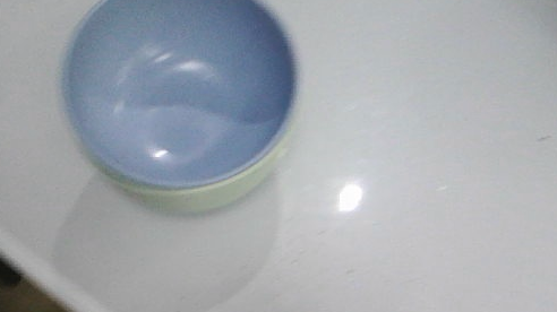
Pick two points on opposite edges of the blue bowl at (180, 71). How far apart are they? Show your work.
Physical size ≈ 13.0 cm
Edge pixels: (66, 64), (291, 106)
Size in pixels = sqrt((291 - 66)^2 + (106 - 64)^2) = 229 px
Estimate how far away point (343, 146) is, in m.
0.390
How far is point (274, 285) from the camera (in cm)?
33.8
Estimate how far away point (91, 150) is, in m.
0.303
